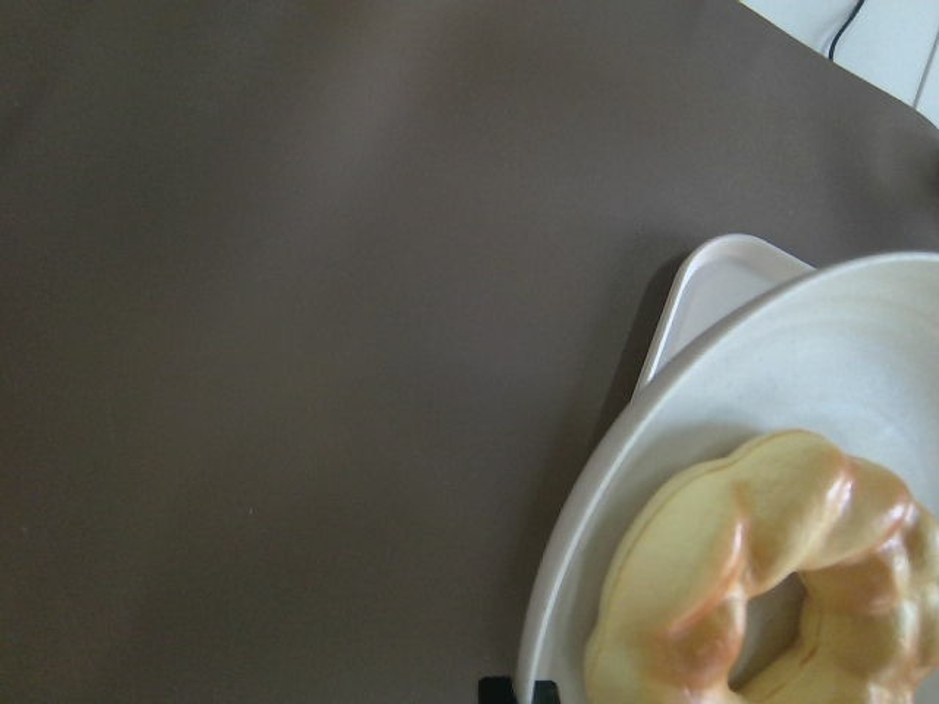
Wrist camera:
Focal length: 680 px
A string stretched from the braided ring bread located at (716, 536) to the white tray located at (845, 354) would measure 7.9 cm.
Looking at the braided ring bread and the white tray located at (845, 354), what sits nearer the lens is the braided ring bread.
